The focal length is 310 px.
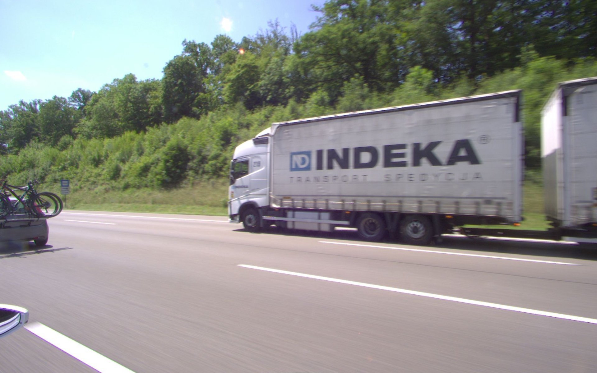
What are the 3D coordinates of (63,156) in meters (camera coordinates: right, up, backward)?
(-41.11, 6.07, -53.33)

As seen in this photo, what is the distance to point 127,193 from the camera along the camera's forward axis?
35.6 meters

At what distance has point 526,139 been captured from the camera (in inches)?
296

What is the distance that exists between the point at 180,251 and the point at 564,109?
1142 cm

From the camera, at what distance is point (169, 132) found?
44.2 metres

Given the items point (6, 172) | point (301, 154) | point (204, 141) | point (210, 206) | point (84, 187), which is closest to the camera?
point (301, 154)

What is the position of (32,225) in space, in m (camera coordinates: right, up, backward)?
(-6.84, -0.83, -7.85)

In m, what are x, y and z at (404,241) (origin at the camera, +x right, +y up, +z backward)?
(3.31, -1.51, -9.63)

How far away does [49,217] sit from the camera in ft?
26.7

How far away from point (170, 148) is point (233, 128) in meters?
7.27

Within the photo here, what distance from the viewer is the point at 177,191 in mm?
31538

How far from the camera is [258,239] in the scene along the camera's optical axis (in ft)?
33.5

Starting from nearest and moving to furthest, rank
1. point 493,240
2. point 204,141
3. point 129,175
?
1. point 493,240
2. point 204,141
3. point 129,175

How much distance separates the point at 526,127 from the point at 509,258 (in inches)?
122

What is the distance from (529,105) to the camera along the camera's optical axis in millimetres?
7507

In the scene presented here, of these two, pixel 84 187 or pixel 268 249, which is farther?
pixel 84 187

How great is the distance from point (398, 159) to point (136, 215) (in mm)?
19533

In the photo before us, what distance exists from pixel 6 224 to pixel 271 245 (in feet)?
21.4

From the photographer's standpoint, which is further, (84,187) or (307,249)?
(84,187)

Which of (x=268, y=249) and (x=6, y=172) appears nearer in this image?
(x=268, y=249)

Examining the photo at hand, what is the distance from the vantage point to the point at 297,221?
36.3ft

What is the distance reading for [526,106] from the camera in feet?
24.7

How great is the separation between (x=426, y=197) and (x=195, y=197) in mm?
23922
